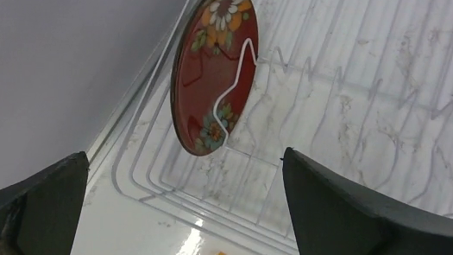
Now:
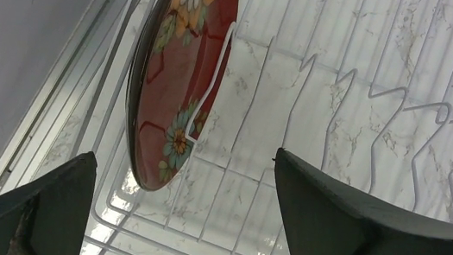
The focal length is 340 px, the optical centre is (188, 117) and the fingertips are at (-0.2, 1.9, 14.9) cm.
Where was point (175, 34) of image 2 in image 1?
[207, 44]
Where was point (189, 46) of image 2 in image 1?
[219, 56]
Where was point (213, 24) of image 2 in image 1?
[238, 46]
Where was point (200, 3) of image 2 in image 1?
[226, 28]
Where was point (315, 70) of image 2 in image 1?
[326, 85]
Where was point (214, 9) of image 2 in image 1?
[238, 34]
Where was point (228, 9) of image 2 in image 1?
[249, 35]
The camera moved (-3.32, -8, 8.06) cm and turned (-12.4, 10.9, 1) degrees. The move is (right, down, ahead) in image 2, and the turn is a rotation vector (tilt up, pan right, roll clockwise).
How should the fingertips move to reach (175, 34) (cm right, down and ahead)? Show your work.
In image 1: (207, 44)
Lens distortion: small
Corrected for the turn = (207, 44) rotated by (12.4, -10.9, -1) degrees = (139, -39)
Shift in y = -39 − 34 = -73 px
Pixels from centre = -39 − 117 = -156 px
Depth = (focal length × move down − pixels from centre × move ahead) / shift = (340 × (-8) − (-156) × 8.06) / (-73) = (-2720 − (-1257.36)) / (-73) = -1462.64 / (-73) = 20.0 cm
Right of the camera = (x − centre x) × depth / focal length = (175 − 188) × 20.0 / 340 = -0.8 cm
Down from the camera = (y − centre y) × depth / focal length = (34 − 117) × 20.0 / 340 = -4.9 cm
Offset = (right, down, depth) − fingertips = (-0.8, -4.9, 20.0) − (-0.2, 1.9, 14.9) = (-0.6, -6.8, 5.1) cm
Is that point where the fingertips would close? no
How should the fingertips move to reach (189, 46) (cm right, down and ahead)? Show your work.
In image 1: (219, 56)
Lens distortion: small
Corrected for the turn = (219, 56) rotated by (12.4, -10.9, -1) degrees = (152, -25)
Shift in y = -25 − 46 = -71 px
Pixels from centre = -25 − 117 = -142 px
Depth = (focal length × move down − pixels from centre × move ahead) / shift = (340 × (-8) − (-142) × 8.06) / (-71) = (-2720 − (-1144.52)) / (-71) = -1575.48 / (-71) = 22.2 cm
Right of the camera = (x − centre x) × depth / focal length = (189 − 188) × 22.2 / 340 = 0.1 cm
Down from the camera = (y − centre y) × depth / focal length = (46 − 117) × 22.2 / 340 = -4.6 cm
Offset = (right, down, depth) − fingertips = (0.1, -4.6, 22.2) − (-0.2, 1.9, 14.9) = (0.3, -6.5, 7.3) cm
Is that point where the fingertips would close? no
